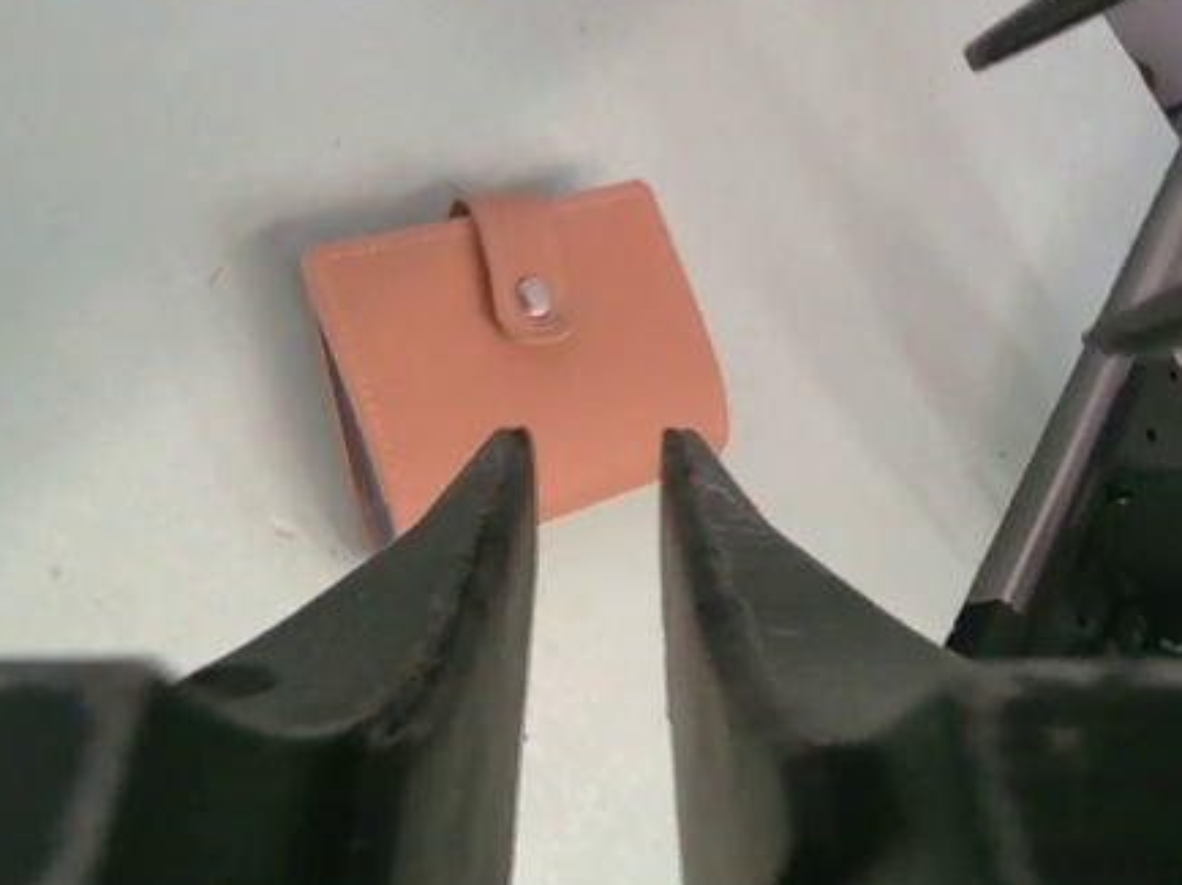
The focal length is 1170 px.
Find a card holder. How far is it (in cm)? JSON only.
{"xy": [510, 317], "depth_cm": 27.5}
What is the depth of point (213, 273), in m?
0.259
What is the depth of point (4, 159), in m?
0.238
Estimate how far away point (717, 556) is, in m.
0.100
